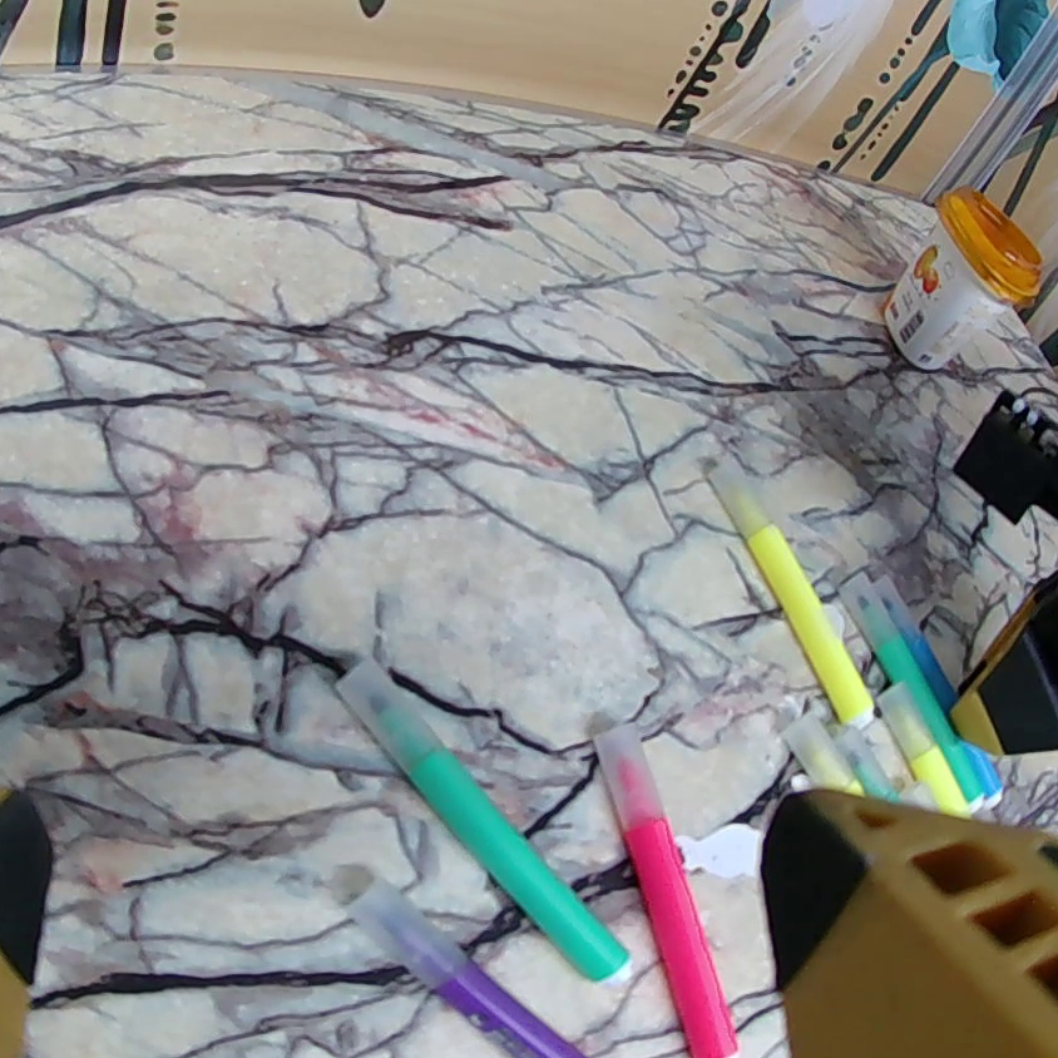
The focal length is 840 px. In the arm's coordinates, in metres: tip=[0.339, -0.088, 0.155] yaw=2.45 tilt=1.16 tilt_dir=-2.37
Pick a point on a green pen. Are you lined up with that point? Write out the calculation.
Green pen: at (495, 838)
Spot straight below the gripper: (241, 920)
Offset right in the image: about 0.073 m
Offset up in the image: about 0.026 m
Image right, in the arm's axes = (cos(yaw), sin(yaw)) = (cos(2.45), sin(2.45)) = (-0.770, 0.638)
Image up, in the arm's axes = (-sin(yaw), cos(yaw)) = (-0.638, -0.770)
Move = offset right * image right + offset up * image up = 0.073 * (-0.770, 0.638) + 0.026 * (-0.638, -0.770) = (-0.073, 0.027) m
New position = tip + move = (0.339, -0.088) + (-0.073, 0.027) = (0.266, -0.061) m
Length of the move = sqrt((-0.073)^2 + 0.027^2) = 0.078 m
Lined up (within 0.02 m)? 0.078 >= 0.02, so no
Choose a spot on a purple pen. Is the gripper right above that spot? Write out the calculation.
Purple pen: at (495, 1010)
Spot straight below the gripper: (241, 920)
Offset right in the image: about 0.071 m
Offset up in the image: about -0.029 m
Image right, in the arm's axes = (cos(yaw), sin(yaw)) = (cos(2.45), sin(2.45)) = (-0.770, 0.638)
Image up, in the arm's axes = (-sin(yaw), cos(yaw)) = (-0.638, -0.770)
Move = offset right * image right + offset up * image up = 0.071 * (-0.770, 0.638) + (-0.029) * (-0.638, -0.770) = (-0.036, 0.068) m
New position = tip + move = (0.339, -0.088) + (-0.036, 0.068) = (0.303, -0.020) m
Length of the move = sqrt((-0.036)^2 + 0.068^2) = 0.077 m
Lined up (within 0.02 m)? 0.077 >= 0.02, so no
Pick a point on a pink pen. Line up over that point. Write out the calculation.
Pink pen: at (672, 909)
Spot straight below the gripper: (241, 920)
Offset right in the image: about 0.134 m
Offset up in the image: about -0.002 m
Image right, in the arm's axes = (cos(yaw), sin(yaw)) = (cos(2.45), sin(2.45)) = (-0.770, 0.638)
Image up, in the arm's axes = (-sin(yaw), cos(yaw)) = (-0.638, -0.770)
Move = offset right * image right + offset up * image up = 0.134 * (-0.770, 0.638) + (-0.002) * (-0.638, -0.770) = (-0.102, 0.087) m
New position = tip + move = (0.339, -0.088) + (-0.102, 0.087) = (0.237, -0.001) m
Length of the move = sqrt((-0.102)^2 + 0.087^2) = 0.134 m
Lined up already (within 0.02 m)? 0.134 >= 0.02, so no
